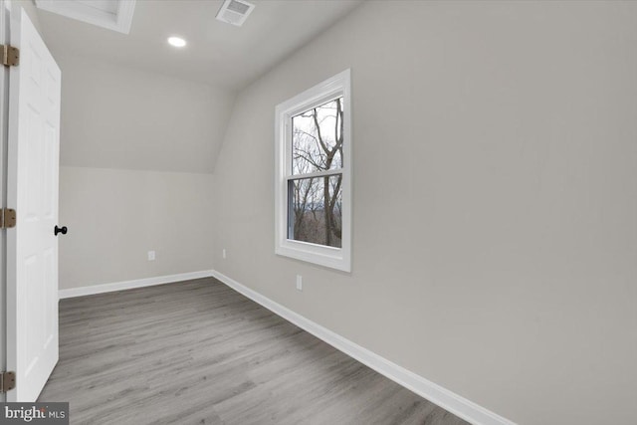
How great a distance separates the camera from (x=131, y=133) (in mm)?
3697

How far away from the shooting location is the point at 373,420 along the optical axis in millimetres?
1621

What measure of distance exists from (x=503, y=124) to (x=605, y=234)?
635mm

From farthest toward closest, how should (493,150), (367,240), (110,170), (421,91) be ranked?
(110,170) → (367,240) → (421,91) → (493,150)

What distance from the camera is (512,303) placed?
1466 millimetres

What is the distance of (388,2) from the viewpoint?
6.63 feet

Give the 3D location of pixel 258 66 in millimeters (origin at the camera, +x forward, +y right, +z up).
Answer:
(3180, -631, 1533)

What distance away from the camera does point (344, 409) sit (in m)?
1.71

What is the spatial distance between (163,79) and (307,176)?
6.87ft

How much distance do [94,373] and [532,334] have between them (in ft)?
8.56

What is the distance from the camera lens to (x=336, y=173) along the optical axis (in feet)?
8.34

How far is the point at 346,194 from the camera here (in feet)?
7.56

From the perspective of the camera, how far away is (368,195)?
2156 millimetres

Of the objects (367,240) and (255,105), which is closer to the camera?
(367,240)

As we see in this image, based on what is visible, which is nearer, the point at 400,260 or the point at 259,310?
the point at 400,260

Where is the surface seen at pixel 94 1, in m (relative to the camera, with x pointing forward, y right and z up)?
(2.32, -1.71, 1.61)

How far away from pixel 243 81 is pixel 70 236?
2.80m

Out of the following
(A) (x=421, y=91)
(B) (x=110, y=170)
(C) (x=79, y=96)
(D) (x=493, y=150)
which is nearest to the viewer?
(D) (x=493, y=150)

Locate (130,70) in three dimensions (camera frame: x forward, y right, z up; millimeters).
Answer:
(3238, -2002, 1519)

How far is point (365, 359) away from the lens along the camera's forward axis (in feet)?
7.16

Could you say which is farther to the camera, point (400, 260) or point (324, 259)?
point (324, 259)

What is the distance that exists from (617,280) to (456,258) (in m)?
0.63

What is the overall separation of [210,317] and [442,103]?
2.79 m
